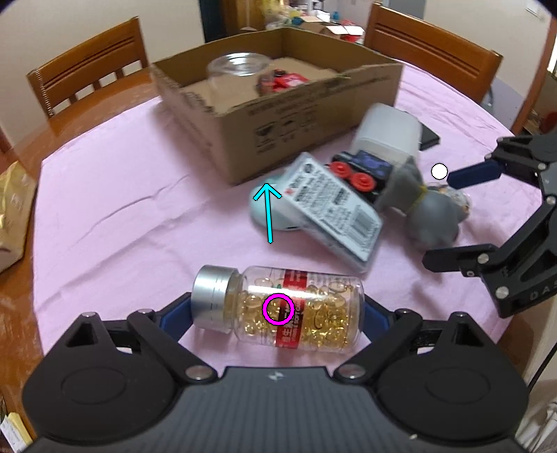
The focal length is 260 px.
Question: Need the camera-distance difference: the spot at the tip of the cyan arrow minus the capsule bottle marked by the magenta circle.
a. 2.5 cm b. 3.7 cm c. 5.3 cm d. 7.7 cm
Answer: d.

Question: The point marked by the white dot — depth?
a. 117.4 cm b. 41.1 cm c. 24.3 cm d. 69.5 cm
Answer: c.

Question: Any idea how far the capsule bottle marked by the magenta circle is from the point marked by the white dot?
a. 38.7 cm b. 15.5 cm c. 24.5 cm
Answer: c.

